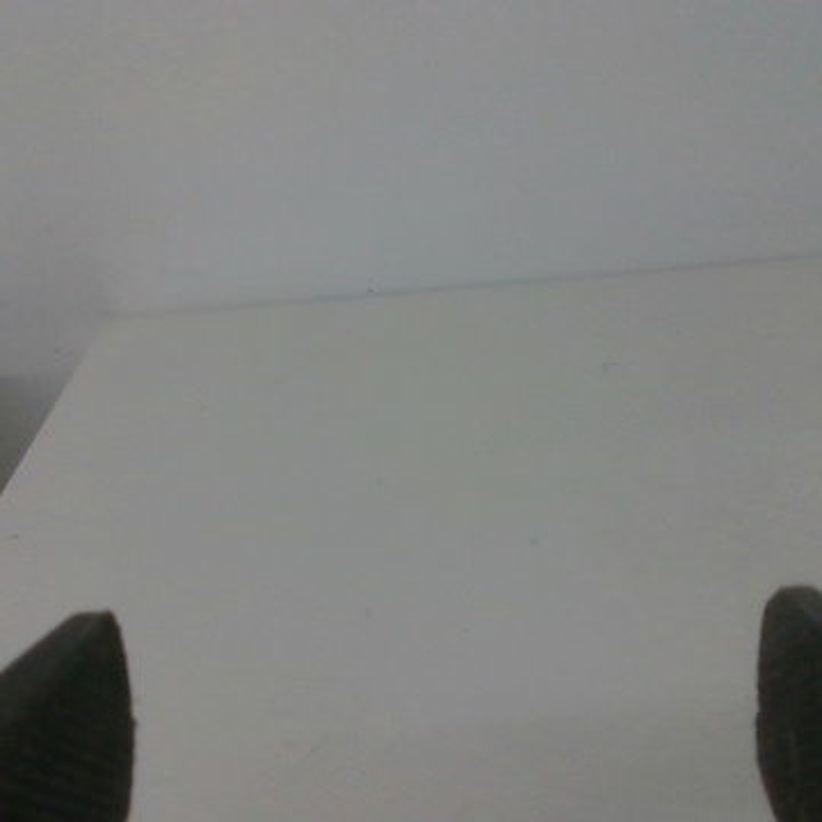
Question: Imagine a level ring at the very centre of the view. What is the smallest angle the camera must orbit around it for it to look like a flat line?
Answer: about 28°

